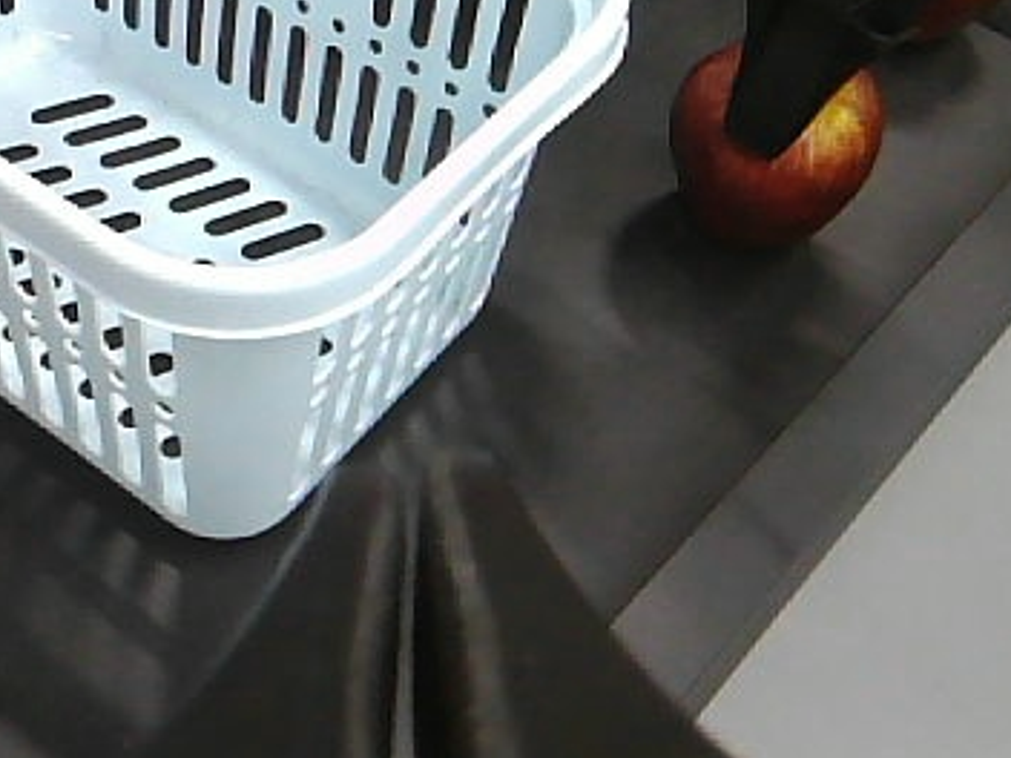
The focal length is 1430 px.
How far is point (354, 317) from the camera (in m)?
0.368
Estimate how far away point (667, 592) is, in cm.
37.4
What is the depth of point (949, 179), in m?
0.599
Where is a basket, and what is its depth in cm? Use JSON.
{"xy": [147, 61], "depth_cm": 57.3}
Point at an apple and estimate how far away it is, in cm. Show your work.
Location: (748, 202)
Edge pixels: (670, 131), (870, 172)
Apparent size = sqrt((870 - 670)**2 + (172 - 131)**2) = 204 px
True size ~ 7.2 cm
Depth = focal length * true size / apparent size = 1430 * 7.2 / 204 = 50.5 cm
